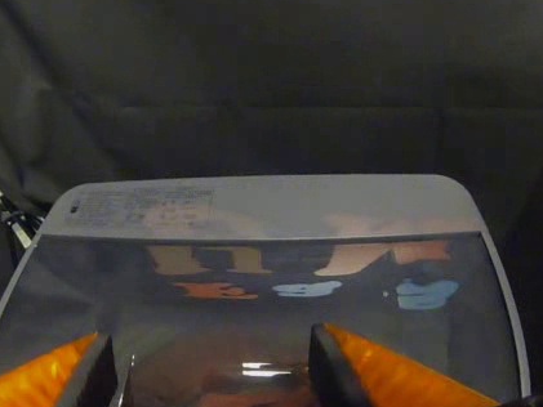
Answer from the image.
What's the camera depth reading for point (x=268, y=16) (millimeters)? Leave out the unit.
492
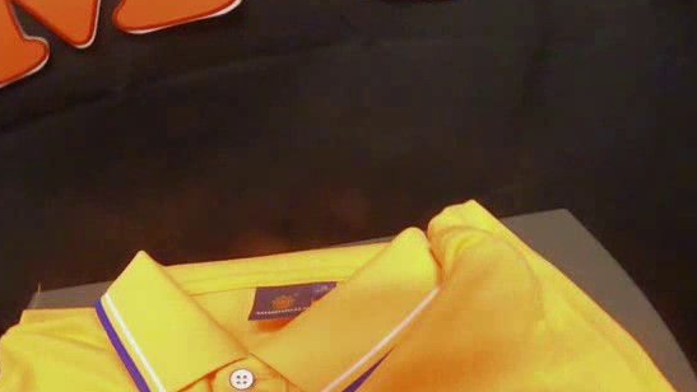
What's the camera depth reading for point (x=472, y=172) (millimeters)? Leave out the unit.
654
